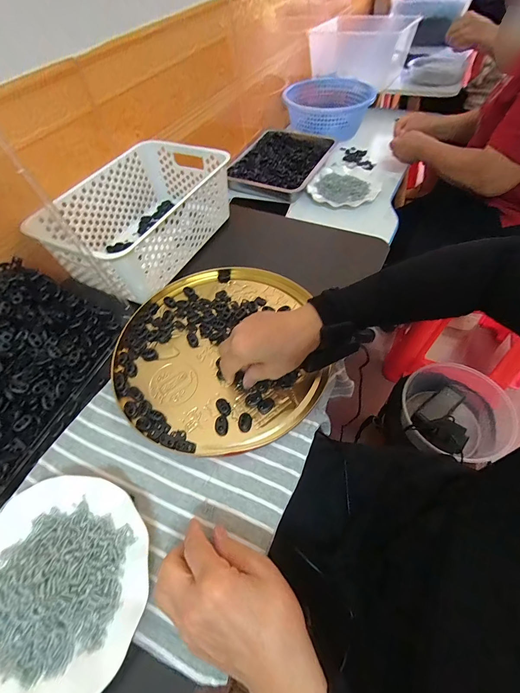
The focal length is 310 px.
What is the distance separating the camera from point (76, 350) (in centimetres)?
43.2

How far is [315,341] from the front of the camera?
329 millimetres

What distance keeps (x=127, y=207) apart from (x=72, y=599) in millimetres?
612

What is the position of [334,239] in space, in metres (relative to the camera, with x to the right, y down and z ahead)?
(0.141, -0.203, 0.598)

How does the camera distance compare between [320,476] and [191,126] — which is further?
[191,126]

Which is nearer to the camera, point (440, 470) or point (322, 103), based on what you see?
point (440, 470)

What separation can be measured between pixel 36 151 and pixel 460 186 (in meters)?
0.823

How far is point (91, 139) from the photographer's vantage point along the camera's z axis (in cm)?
53.1

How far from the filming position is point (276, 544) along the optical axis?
0.407m

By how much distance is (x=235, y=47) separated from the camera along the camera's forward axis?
787 mm

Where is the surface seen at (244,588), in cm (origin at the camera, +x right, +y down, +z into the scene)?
(-1.2, 17.8, 23.1)

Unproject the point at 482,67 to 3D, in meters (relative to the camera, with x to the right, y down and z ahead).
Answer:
(0.821, -1.029, 1.159)

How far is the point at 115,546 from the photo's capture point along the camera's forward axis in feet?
0.979

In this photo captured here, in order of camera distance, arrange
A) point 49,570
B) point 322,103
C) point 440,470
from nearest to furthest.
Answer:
point 49,570 → point 440,470 → point 322,103

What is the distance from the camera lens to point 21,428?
1.240 ft

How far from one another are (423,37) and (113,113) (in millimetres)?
1541

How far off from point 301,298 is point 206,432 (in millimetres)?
243

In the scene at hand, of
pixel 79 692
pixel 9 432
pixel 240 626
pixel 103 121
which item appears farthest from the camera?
pixel 103 121

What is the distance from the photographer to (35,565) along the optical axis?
0.289 m

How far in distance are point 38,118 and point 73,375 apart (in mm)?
379

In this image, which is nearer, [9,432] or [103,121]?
[9,432]

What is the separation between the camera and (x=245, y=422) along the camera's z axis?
0.374 m

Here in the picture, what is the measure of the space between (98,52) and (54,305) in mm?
396
